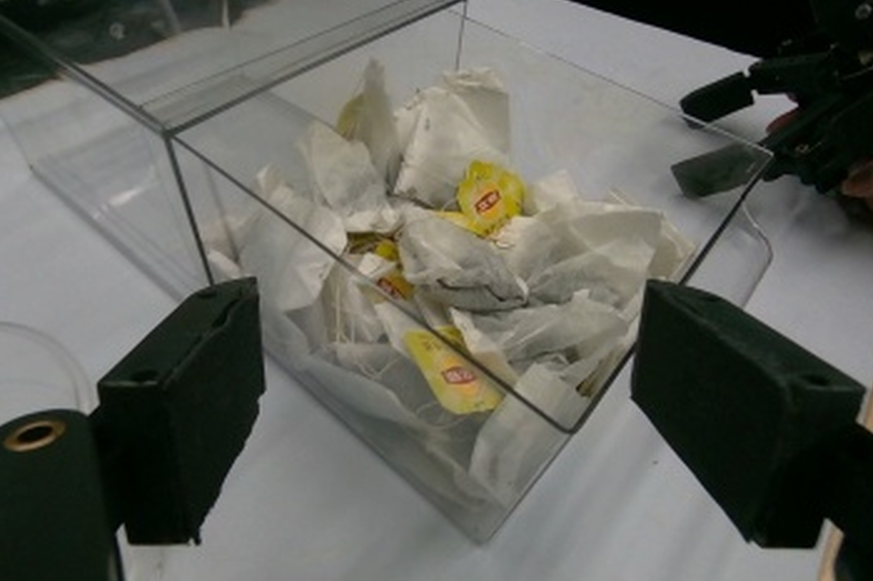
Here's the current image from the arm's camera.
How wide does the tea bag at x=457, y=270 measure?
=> roughly 1.0 in
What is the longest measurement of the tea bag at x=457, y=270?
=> Approximately 2.0 in.
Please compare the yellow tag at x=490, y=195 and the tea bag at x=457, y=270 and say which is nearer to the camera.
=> The closer one is the tea bag.
